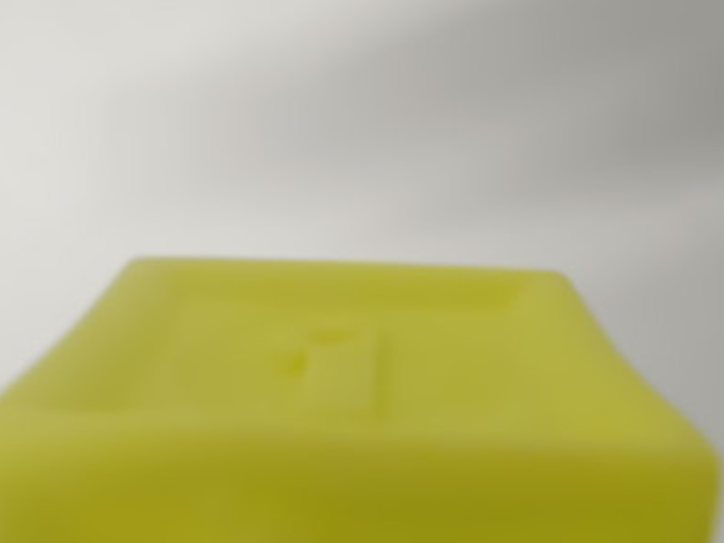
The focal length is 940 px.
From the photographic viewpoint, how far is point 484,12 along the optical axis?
0.948 ft

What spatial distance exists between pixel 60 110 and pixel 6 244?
0.048 metres

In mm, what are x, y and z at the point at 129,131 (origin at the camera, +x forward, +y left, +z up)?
(296, 73, 44)

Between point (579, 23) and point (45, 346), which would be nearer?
point (579, 23)

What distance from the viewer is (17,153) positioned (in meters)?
0.297

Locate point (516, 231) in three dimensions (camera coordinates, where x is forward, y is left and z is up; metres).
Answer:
(0.307, -0.050, 0.013)

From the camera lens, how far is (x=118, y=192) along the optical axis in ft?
0.987

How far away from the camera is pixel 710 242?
30.9cm

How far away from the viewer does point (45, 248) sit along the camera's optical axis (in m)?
0.305

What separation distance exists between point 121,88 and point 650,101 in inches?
6.44

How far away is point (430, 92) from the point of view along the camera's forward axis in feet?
0.967

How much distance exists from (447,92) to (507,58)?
0.067ft

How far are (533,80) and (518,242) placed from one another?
52mm

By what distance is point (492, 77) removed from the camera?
29.4 cm

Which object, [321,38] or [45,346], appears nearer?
[321,38]

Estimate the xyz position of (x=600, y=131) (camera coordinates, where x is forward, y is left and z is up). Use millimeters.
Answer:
(299, -74, 44)

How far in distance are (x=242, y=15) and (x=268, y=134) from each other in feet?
0.119

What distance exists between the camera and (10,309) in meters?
0.310

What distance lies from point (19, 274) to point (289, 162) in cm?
9.6

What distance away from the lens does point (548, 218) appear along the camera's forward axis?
12.04 inches
